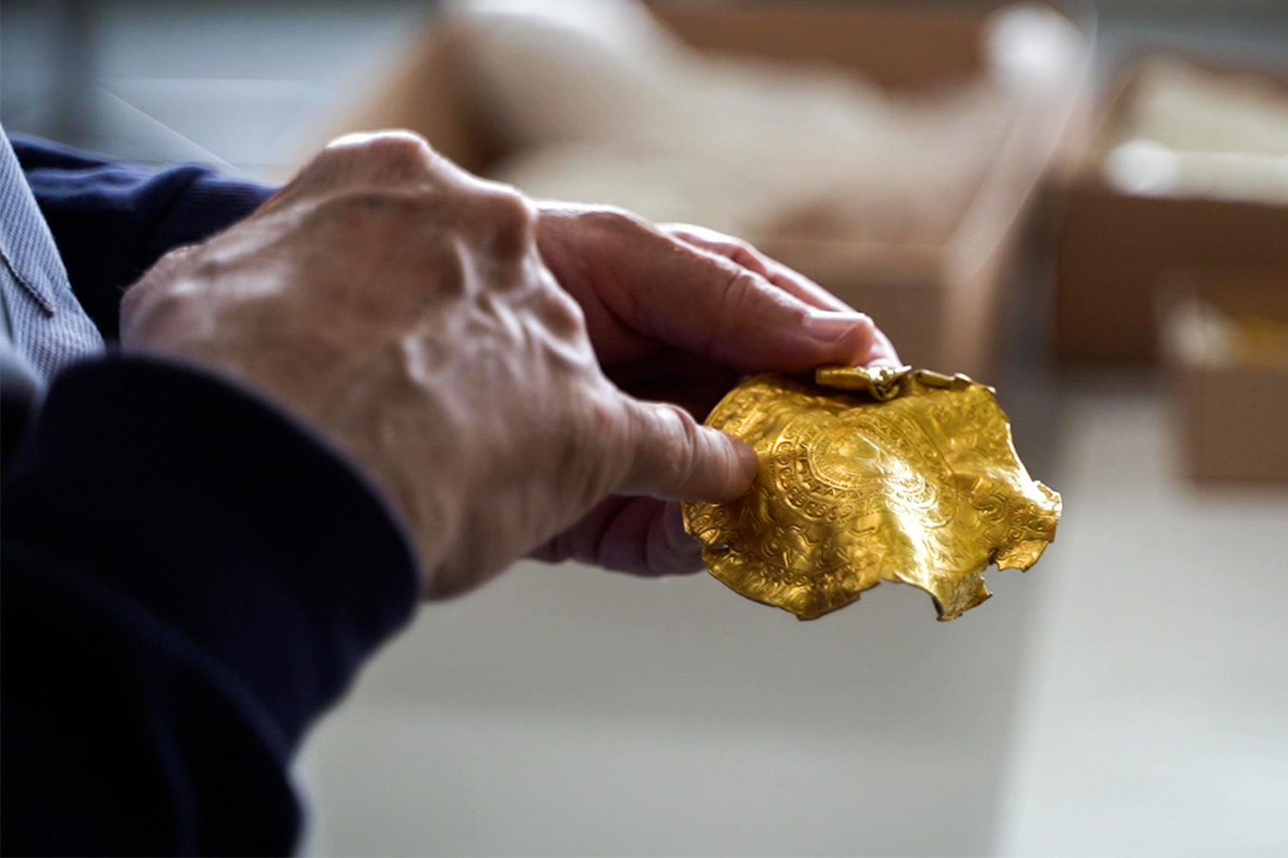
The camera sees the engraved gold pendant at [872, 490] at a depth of 51.3 cm.
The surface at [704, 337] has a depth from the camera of 55.8 cm.
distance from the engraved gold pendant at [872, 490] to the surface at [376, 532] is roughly 16.0 cm
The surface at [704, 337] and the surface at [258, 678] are 20.5 cm apart.
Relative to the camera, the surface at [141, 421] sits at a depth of 38.3 cm.
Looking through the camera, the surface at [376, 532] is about 38.5 cm away.
